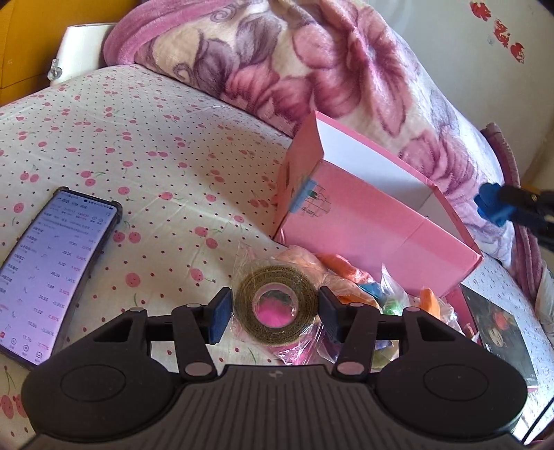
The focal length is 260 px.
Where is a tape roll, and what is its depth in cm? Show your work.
Position in the image: (262, 280)
Edges: (248, 333), (303, 273)
Size in pixels = √((303 - 248)² + (333 - 273)²) = 81 px
Real size ≈ 4.5 cm
Depth = focal length × real size / size in pixels = 260 × 4.5 / 81 = 14.4 cm
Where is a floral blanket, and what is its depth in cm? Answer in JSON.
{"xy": [279, 60], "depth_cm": 48.3}
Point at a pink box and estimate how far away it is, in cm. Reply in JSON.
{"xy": [349, 199], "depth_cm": 23.5}
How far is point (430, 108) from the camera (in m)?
0.506
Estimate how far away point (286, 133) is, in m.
0.555
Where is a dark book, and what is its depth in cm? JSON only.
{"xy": [487, 316], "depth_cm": 31.2}
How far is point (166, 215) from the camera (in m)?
0.232
